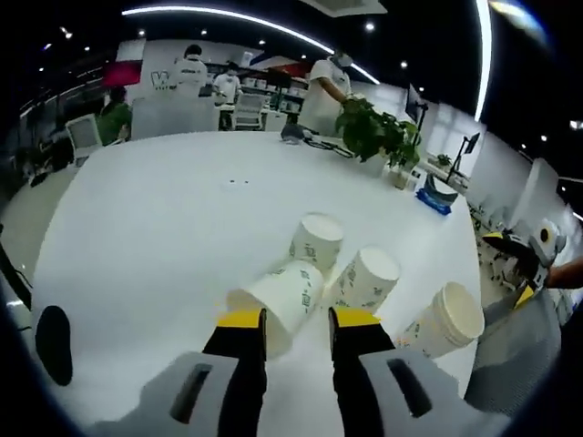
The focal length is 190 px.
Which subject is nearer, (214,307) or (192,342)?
(192,342)

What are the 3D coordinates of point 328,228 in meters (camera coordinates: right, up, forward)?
(0.035, -0.012, 0.209)

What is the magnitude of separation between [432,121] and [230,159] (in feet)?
18.852

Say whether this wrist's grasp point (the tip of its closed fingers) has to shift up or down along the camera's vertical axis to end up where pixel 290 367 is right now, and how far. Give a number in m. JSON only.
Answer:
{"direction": "down", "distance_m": 0.096}

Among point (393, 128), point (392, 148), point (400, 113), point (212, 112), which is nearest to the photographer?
point (393, 128)

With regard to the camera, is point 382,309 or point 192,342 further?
point 382,309

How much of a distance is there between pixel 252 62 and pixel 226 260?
5.962 meters

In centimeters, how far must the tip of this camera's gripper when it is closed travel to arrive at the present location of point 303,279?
5.4

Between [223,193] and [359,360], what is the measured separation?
0.387 meters

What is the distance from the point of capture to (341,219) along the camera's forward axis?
40.1 cm

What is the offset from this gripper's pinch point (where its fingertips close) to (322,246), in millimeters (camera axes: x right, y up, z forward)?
(30, 22, 70)

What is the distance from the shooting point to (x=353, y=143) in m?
0.733

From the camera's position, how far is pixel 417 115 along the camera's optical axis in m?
1.713

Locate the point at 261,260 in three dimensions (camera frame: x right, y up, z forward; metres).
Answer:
(-0.047, -0.059, 0.260)

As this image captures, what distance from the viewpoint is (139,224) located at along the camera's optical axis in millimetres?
245

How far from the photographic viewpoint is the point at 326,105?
132.4 cm

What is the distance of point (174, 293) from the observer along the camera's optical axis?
0.589 ft

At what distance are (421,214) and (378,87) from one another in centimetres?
610.7

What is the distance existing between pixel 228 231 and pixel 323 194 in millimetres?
278

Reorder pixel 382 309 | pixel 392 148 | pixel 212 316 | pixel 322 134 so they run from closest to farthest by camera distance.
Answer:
1. pixel 212 316
2. pixel 382 309
3. pixel 392 148
4. pixel 322 134

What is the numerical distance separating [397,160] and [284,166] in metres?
0.495

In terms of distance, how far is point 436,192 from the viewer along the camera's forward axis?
63.7 centimetres

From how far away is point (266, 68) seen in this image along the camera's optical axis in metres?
4.361

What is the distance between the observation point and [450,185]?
2.365 m

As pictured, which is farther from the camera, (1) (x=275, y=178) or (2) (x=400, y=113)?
(2) (x=400, y=113)

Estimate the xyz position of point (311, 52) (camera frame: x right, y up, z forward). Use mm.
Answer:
(439, 4799, 4027)

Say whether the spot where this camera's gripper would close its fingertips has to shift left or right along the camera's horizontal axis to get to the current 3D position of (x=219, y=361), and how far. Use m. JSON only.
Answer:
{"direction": "left", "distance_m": 0.025}
